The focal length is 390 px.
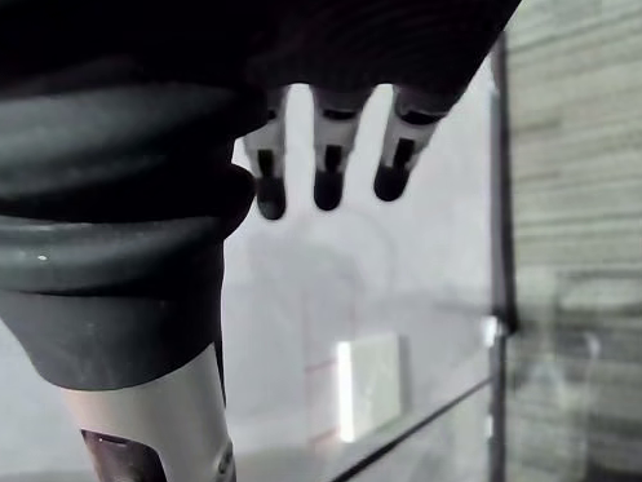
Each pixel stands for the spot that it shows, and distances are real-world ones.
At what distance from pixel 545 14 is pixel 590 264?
371 mm

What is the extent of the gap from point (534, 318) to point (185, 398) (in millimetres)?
622

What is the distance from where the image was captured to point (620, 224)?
0.506 metres

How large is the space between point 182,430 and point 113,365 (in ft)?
0.065

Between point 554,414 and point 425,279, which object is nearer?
point 425,279

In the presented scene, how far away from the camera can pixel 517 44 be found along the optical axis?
0.608 meters

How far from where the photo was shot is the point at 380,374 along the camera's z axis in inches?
14.07

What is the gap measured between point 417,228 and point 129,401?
0.383 m

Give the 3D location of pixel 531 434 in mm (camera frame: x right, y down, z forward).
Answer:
(328, 302, 568)

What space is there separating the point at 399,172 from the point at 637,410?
1.885ft

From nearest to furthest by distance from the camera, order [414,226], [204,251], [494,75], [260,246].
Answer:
[204,251]
[260,246]
[414,226]
[494,75]

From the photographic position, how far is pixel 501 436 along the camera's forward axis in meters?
0.588

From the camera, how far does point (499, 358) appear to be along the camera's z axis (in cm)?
58.2

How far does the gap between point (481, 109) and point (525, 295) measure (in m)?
0.286

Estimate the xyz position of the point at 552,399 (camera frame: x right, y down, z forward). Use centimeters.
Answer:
(34.8, 23.9, 55.0)

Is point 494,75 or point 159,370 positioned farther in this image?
point 494,75

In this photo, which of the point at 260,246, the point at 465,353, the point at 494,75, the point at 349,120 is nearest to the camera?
the point at 349,120

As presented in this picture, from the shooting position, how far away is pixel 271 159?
0.422 ft

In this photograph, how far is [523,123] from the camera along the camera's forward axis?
0.596 m

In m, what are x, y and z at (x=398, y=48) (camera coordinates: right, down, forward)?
(0.012, -0.030, 0.064)

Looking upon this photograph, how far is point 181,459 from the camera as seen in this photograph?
71mm

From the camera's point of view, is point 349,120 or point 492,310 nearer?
point 349,120

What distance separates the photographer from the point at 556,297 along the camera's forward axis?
0.555 meters
